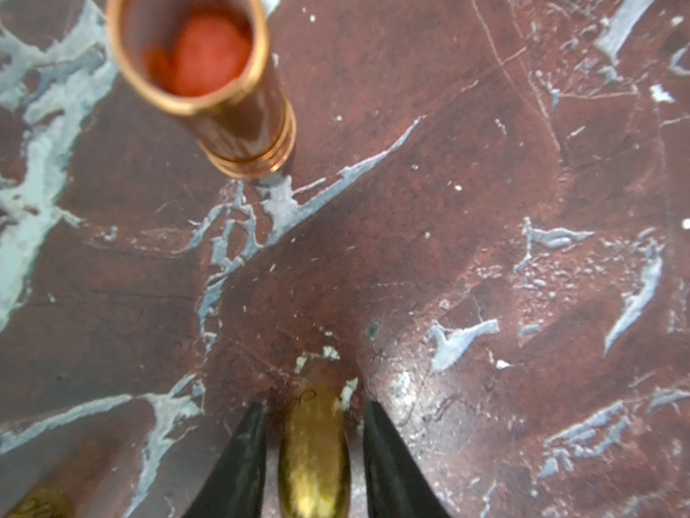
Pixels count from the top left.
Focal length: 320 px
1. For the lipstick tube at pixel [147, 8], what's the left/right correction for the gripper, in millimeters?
18 millimetres left
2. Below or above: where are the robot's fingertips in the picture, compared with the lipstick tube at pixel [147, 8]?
below
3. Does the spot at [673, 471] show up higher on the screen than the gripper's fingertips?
no
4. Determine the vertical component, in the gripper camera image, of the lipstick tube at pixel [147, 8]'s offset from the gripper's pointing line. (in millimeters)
93 millimetres up
